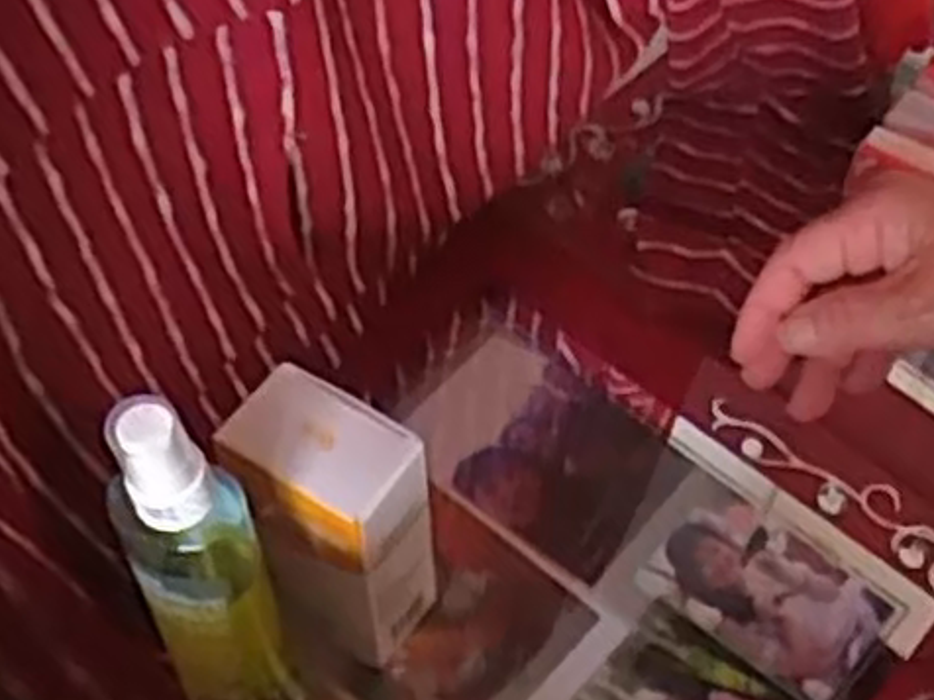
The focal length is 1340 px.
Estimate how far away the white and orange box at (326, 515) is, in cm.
50.6
